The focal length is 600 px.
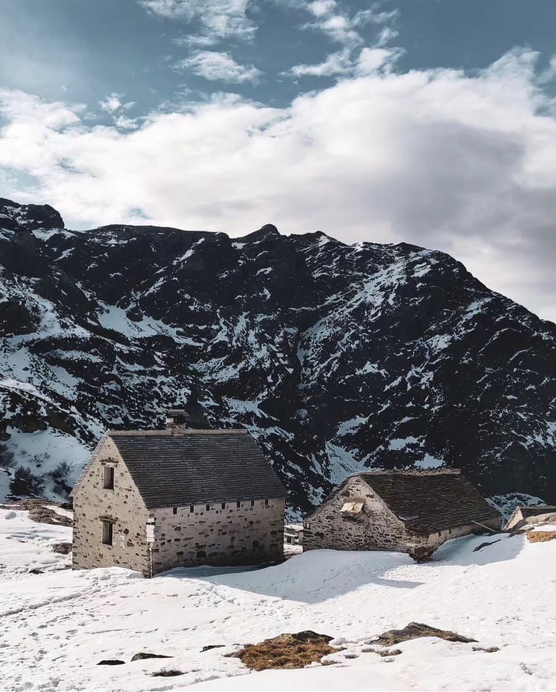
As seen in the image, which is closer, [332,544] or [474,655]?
[474,655]

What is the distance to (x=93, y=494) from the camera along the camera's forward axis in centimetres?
2844

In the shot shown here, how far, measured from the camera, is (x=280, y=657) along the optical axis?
12716 mm

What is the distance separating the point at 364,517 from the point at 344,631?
38.8 ft

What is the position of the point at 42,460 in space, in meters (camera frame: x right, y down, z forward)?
(-30.91, 15.09, 78.56)

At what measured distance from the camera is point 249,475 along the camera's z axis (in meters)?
30.5

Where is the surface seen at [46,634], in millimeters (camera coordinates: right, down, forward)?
(-6263, 7841, 16247)

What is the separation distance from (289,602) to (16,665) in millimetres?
9142

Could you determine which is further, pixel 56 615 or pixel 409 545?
pixel 409 545

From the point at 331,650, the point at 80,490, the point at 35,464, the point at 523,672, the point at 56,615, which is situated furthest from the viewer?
the point at 35,464

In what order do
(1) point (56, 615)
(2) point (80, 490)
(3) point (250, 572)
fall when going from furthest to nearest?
(2) point (80, 490) > (3) point (250, 572) > (1) point (56, 615)

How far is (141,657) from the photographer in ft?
44.9

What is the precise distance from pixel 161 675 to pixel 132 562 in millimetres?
14767

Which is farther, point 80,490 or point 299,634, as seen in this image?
point 80,490

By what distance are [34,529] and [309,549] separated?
1771 cm

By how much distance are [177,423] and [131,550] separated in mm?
9234

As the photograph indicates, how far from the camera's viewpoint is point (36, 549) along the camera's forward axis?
3079cm

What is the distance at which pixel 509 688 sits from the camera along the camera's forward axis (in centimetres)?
906

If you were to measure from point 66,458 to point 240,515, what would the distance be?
56.9m

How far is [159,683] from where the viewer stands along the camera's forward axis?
36.1 feet

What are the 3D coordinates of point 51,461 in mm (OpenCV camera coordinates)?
(-29671, 15130, 78433)

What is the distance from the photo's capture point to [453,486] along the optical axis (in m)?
32.3

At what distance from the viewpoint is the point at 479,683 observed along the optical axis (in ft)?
30.1
